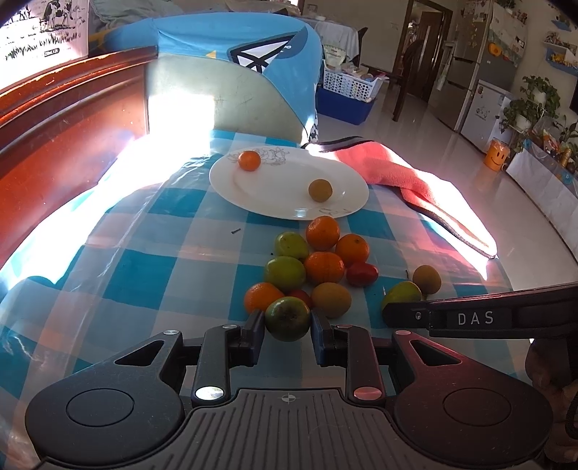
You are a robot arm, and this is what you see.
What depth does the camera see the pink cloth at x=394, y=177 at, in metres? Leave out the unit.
0.360

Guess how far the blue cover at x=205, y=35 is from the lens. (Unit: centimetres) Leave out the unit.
33.2

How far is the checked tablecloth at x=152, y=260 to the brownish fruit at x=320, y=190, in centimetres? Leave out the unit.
19.5

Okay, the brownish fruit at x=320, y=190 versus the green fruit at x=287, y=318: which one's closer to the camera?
green fruit

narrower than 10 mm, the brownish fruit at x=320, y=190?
No

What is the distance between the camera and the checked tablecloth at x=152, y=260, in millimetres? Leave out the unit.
222

